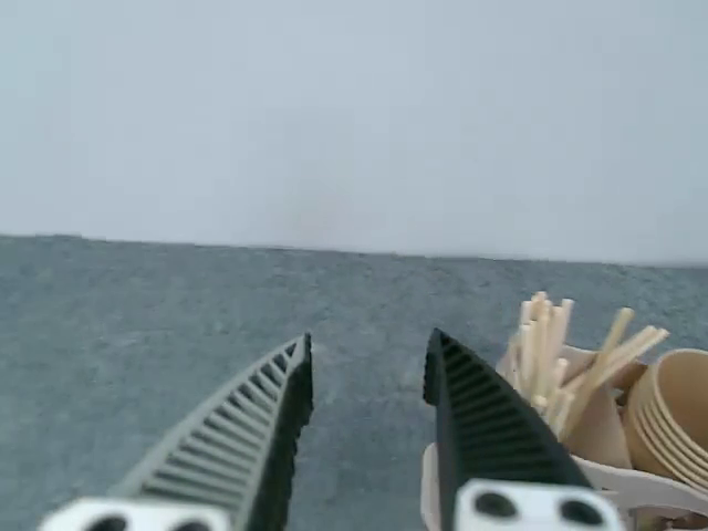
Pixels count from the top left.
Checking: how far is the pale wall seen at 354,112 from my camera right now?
Estimated at 0.408m.

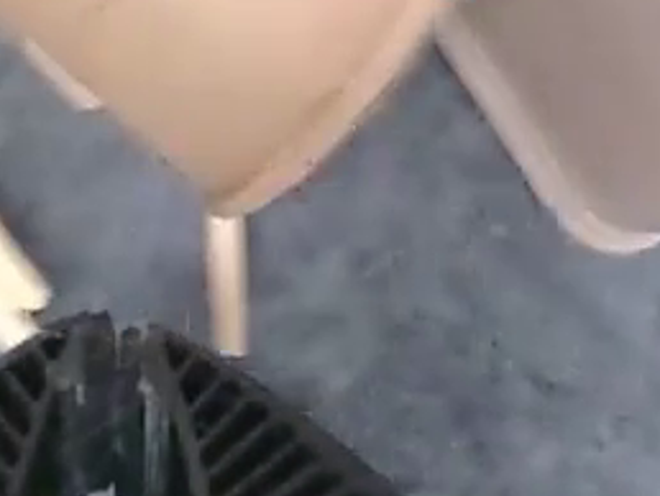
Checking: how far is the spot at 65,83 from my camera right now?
Estimated at 0.191m.

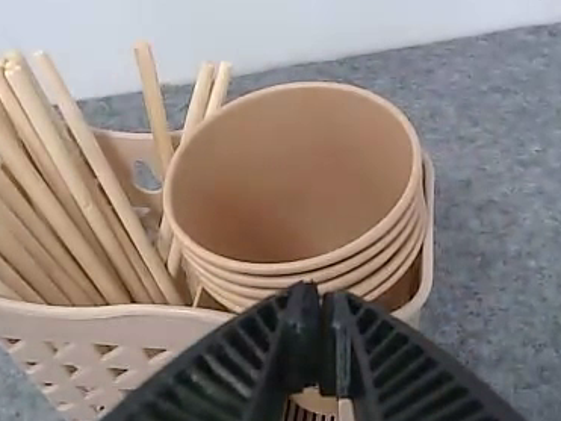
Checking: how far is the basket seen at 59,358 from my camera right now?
Estimated at 0.229m.

